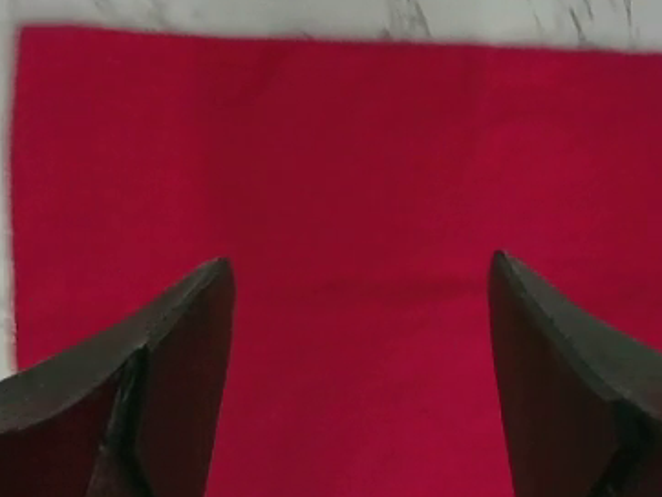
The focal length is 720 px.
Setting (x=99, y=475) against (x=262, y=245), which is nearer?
(x=99, y=475)

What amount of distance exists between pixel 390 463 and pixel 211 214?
0.145m

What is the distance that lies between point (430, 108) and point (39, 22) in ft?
0.542

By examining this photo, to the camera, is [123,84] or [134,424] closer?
[134,424]

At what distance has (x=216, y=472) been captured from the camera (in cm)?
32.7

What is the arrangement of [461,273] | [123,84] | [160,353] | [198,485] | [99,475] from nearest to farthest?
[99,475] → [160,353] → [198,485] → [123,84] → [461,273]

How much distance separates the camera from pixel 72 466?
0.235 feet

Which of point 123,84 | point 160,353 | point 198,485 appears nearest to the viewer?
point 160,353

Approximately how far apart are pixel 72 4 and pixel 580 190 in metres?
0.239

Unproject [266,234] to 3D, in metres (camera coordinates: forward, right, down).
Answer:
(0.311, -0.028, -0.006)

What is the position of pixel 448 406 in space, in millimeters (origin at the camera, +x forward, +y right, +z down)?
(344, 56, 74)

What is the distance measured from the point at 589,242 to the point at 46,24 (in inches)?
10.21

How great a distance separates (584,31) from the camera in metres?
0.327

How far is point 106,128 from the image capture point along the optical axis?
0.952 ft

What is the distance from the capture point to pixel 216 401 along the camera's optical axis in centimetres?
13.7

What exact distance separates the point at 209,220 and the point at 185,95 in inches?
2.07

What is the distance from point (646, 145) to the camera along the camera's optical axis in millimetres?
340

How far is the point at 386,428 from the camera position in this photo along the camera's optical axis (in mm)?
340

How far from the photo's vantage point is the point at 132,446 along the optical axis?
0.089 meters

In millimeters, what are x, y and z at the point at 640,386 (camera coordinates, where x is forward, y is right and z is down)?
(82, 36, 16)

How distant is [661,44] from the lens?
33.6 centimetres

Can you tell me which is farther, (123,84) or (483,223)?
(483,223)

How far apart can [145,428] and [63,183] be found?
220 millimetres
